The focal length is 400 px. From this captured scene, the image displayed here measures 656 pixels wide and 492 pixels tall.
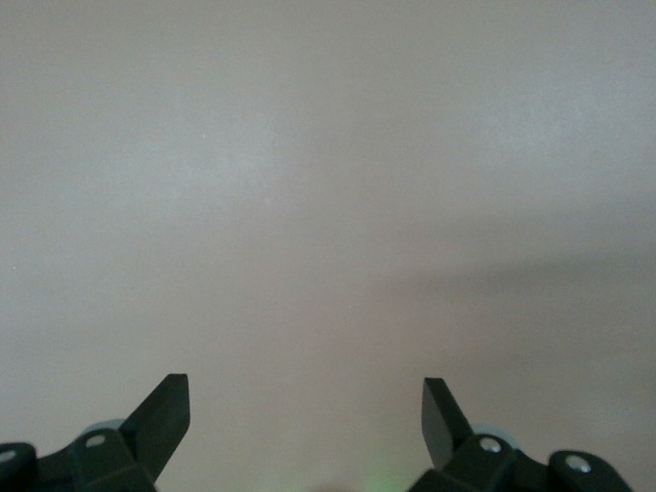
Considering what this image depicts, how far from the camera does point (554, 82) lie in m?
0.575

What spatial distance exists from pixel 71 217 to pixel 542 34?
771 mm

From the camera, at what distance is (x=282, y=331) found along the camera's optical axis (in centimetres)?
64.4

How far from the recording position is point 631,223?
23.45 inches

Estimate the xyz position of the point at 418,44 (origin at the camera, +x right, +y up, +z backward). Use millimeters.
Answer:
(128, 301, -577)

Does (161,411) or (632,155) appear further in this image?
(632,155)

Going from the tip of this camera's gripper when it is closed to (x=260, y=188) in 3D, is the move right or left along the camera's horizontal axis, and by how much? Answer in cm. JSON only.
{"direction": "left", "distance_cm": 9.8}

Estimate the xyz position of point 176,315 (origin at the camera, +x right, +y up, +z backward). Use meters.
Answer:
(-0.253, -0.106, -0.648)

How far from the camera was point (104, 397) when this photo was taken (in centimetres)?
67.3

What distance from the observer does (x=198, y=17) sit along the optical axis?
0.585 m

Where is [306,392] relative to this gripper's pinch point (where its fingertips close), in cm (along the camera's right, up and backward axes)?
(-3.0, -17.2, -49.2)

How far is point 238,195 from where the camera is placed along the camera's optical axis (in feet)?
2.027

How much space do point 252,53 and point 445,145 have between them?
1.045 feet

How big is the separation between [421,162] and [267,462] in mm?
561

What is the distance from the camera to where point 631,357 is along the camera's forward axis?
0.623 meters

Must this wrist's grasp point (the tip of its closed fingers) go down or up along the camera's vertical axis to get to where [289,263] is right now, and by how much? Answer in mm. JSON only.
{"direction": "up", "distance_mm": 41}

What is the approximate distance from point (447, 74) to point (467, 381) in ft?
1.569

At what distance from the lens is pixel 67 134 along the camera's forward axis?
0.616 m

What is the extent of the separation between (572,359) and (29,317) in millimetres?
893

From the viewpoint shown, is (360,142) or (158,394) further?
(360,142)

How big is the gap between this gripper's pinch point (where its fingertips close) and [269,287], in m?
0.480

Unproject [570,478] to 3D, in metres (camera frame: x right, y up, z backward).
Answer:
(0.056, -0.053, -0.092)

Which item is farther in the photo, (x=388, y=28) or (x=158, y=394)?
(x=388, y=28)

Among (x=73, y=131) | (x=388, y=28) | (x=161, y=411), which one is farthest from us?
(x=73, y=131)

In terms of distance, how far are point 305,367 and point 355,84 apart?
0.449 metres

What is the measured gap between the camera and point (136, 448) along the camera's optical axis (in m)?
0.114

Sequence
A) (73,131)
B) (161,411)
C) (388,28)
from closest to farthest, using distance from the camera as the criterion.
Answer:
1. (161,411)
2. (388,28)
3. (73,131)
